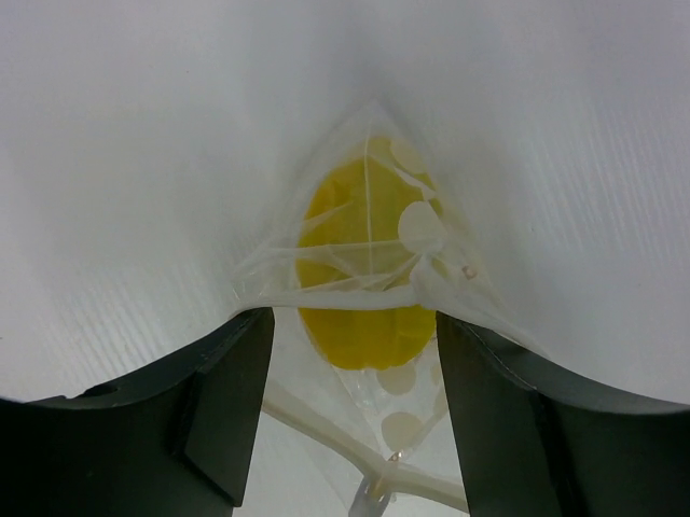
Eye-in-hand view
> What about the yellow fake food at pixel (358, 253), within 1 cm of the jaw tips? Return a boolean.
False
